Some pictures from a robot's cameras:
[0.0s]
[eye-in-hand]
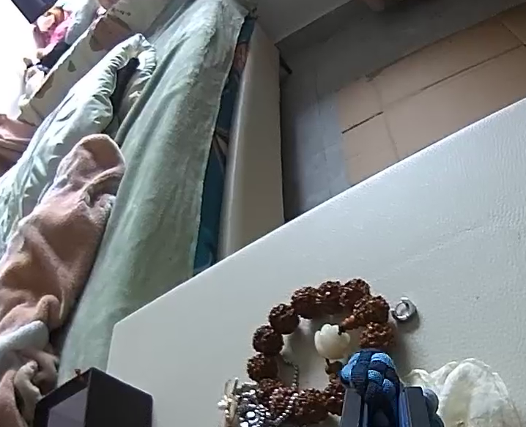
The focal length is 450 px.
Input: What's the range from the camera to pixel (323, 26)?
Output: 165.0 centimetres
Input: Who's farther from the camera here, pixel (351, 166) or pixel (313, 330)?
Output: Pixel (351, 166)
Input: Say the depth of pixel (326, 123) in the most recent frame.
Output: 128.3 centimetres
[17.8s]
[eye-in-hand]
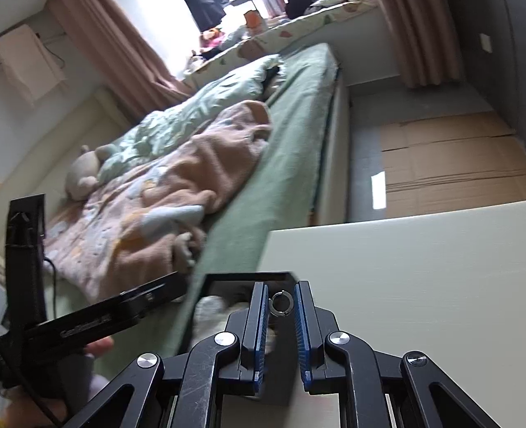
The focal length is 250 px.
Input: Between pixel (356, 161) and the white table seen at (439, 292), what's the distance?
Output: 96.7 centimetres
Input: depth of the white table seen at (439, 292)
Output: 18.1 centimetres
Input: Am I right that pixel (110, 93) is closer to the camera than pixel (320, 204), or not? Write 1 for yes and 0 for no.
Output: 0
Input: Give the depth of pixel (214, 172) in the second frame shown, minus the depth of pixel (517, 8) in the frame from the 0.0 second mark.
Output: -61.2 centimetres
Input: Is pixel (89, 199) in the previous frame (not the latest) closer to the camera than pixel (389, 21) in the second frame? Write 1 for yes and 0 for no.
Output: 1
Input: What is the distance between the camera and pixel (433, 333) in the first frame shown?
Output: 20.6 centimetres
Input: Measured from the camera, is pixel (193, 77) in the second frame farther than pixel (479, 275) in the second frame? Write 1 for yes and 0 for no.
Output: 1
